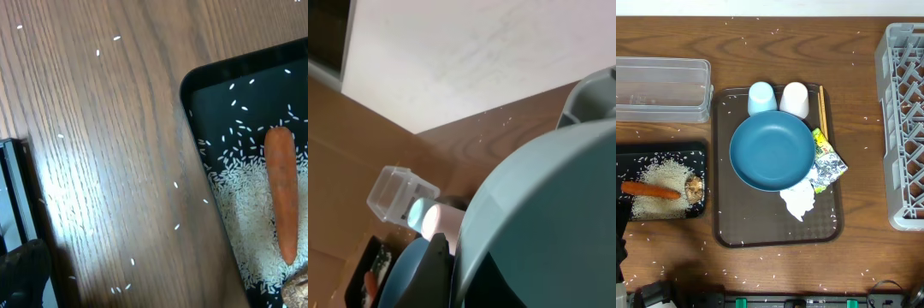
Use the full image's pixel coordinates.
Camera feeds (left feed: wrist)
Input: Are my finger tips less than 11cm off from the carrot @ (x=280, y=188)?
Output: Nope
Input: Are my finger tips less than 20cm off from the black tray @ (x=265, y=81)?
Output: Nope
